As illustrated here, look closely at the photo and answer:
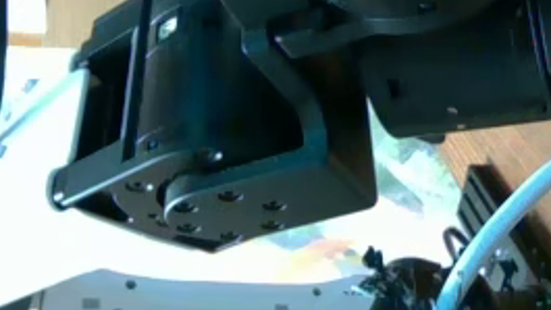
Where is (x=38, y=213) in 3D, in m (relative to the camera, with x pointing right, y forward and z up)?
(-0.065, 0.212, -0.016)

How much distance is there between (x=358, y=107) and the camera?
17.4 centimetres

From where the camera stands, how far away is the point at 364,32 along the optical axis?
13.8cm

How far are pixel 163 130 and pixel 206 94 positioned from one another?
0.045 feet

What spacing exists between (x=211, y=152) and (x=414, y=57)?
54 millimetres

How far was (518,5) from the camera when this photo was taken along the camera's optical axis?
0.144 meters

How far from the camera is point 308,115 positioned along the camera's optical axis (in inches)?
6.38

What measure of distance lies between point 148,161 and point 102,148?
3.5 cm

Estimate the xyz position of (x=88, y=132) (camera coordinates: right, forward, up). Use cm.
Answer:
(-5.2, 21.0, 0.7)

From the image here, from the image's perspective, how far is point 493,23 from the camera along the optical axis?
0.484 feet

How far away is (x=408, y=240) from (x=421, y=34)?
3.260 ft

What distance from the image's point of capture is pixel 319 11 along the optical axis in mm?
142

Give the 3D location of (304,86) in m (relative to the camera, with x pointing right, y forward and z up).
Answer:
(0.007, 0.159, 0.016)

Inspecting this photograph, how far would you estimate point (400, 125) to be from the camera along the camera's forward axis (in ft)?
0.561

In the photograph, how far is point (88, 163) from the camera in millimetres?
196

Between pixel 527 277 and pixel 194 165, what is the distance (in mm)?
424

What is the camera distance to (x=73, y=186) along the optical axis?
196 mm

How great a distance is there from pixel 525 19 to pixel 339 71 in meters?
0.046
